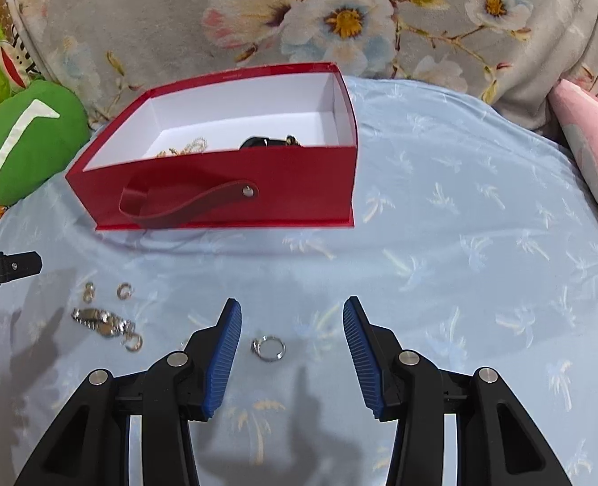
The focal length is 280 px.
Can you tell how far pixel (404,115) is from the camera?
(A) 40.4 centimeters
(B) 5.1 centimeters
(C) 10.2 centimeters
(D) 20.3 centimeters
(A) 40.4 centimeters
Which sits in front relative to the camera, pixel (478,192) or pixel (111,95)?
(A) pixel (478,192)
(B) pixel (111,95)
(A) pixel (478,192)
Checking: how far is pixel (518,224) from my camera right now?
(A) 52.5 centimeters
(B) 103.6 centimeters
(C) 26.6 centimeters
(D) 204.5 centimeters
(C) 26.6 centimeters
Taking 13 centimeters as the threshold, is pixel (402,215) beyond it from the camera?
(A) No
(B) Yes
(B) Yes
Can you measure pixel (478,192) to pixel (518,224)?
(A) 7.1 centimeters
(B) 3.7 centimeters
(A) 7.1 centimeters
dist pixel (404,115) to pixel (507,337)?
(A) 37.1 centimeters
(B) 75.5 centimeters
(A) 37.1 centimeters
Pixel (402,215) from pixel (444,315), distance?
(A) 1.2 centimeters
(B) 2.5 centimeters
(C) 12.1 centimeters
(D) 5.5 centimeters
(C) 12.1 centimeters
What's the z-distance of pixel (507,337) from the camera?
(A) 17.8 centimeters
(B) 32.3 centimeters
(A) 17.8 centimeters
